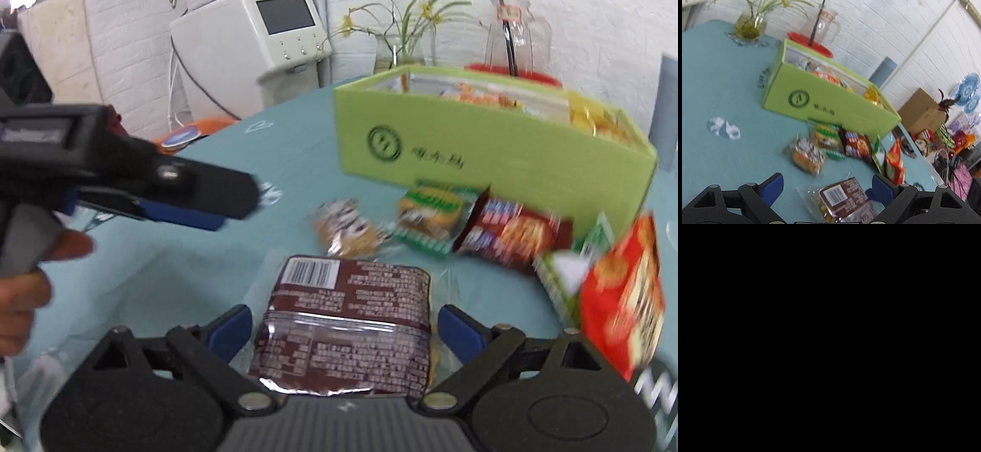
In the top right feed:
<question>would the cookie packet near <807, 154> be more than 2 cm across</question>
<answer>yes</answer>
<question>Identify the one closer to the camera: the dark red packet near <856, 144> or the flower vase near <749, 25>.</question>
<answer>the dark red packet</answer>
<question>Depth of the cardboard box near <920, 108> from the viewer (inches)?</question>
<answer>around 35.0 in</answer>
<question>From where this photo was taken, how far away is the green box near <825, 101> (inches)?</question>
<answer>around 11.6 in</answer>
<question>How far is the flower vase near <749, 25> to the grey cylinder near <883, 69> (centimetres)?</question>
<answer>around 51.9 cm</answer>
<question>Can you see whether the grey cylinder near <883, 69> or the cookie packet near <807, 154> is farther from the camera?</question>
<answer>the grey cylinder</answer>
